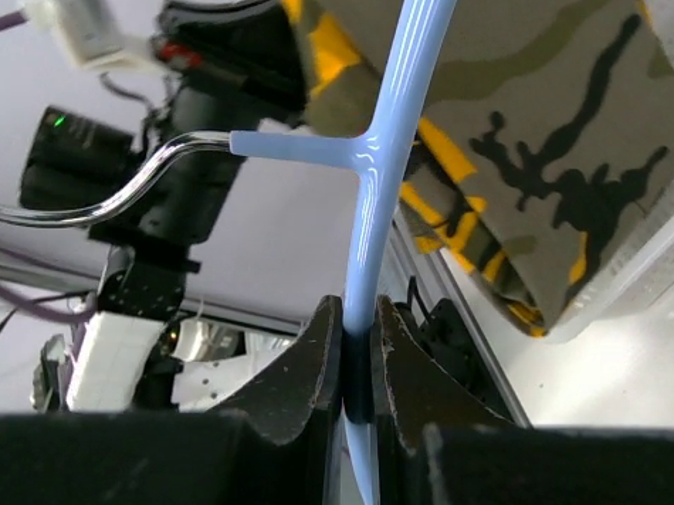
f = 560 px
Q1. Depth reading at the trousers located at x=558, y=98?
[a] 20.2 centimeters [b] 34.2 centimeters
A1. b

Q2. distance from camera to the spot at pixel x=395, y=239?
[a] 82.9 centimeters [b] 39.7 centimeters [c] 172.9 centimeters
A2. a

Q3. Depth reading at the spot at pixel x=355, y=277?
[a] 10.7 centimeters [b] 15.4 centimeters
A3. a

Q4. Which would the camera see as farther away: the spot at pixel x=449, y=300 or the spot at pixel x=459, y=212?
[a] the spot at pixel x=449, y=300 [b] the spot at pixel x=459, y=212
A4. a

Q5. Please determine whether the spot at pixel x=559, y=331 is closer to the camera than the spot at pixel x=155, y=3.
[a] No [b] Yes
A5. b

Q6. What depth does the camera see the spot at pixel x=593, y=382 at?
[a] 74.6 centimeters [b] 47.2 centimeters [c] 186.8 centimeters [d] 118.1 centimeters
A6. b

